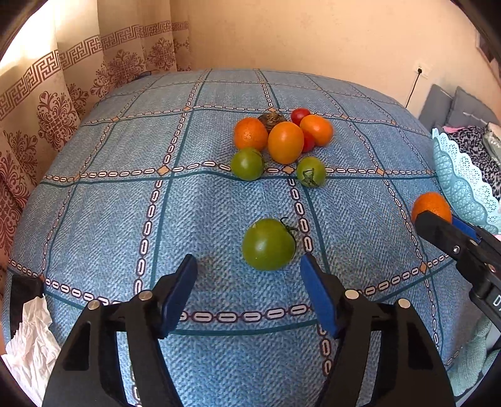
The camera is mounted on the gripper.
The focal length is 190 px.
In this picture, how far from the camera is the blue patterned cloth?

Approx. 5.6 inches.

depth of the large green tomato

Approx. 4.4 inches.

width of the large green tomato?

Approx. 1.4 inches.

